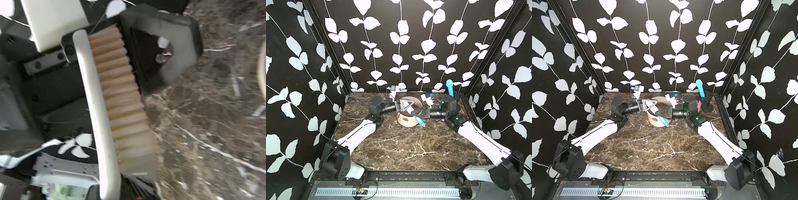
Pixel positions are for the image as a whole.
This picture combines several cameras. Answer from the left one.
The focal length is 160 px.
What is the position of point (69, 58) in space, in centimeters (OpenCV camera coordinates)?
(-5.2, -3.1, 12.6)

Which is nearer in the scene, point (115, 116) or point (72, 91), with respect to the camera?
point (115, 116)

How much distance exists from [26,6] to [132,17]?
0.262 feet

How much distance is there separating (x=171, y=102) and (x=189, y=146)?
153 millimetres

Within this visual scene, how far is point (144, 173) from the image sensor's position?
8.6 cm

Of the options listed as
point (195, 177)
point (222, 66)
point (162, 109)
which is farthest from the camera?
point (162, 109)

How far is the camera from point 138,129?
3.46 inches

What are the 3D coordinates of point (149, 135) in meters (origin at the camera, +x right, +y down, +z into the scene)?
(0.008, 0.017, 0.088)

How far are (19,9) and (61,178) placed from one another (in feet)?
1.68

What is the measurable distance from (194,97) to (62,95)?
1.438 feet

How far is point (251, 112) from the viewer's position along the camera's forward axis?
1.239ft

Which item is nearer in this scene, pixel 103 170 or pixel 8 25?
pixel 103 170

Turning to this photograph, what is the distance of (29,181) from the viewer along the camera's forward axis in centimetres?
38.2

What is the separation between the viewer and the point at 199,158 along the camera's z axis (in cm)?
43.2

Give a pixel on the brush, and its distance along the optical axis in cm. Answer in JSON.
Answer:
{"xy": [98, 109], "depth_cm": 8.3}

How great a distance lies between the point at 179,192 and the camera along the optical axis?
0.45m

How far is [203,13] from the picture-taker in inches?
23.22

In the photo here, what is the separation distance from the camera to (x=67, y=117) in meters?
0.13
